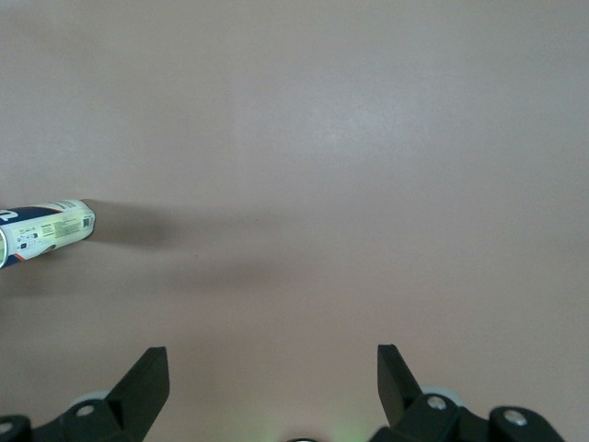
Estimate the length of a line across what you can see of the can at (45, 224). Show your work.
Actual size: about 7.4 cm
Opposite edges: (42, 204), (49, 251)
Size in pixels = sqrt((49 - 42)^2 + (251 - 204)^2) = 48 px
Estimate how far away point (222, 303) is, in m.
0.662
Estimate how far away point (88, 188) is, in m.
0.626
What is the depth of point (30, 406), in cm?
69.4
